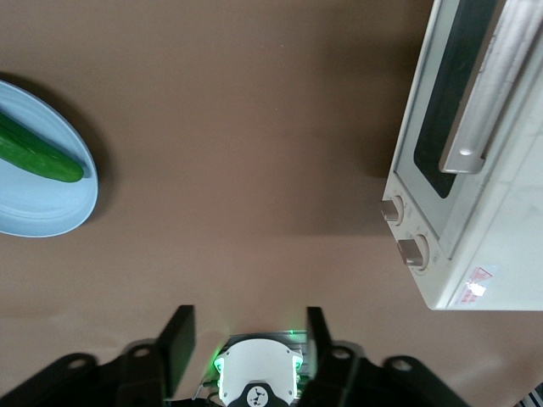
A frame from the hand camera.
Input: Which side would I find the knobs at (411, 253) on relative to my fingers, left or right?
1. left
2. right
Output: 2.
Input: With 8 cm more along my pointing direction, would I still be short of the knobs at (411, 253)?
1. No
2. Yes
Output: 2.
